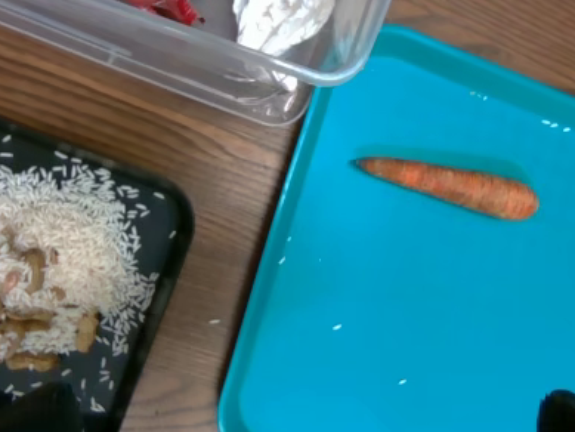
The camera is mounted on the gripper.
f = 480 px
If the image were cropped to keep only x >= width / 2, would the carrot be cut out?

no

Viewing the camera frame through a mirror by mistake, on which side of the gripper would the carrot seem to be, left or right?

left

